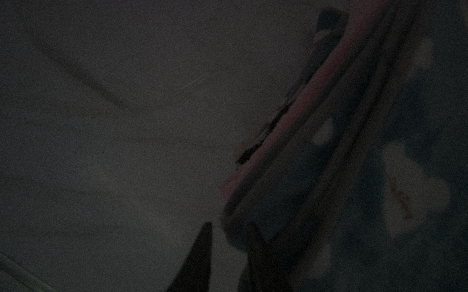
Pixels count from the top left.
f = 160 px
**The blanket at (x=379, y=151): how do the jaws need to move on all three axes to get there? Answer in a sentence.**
For the jaws to reach the blanket at (x=379, y=151), they need to travel 95 millimeters right, 35 millimeters up and 28 millimeters forward.

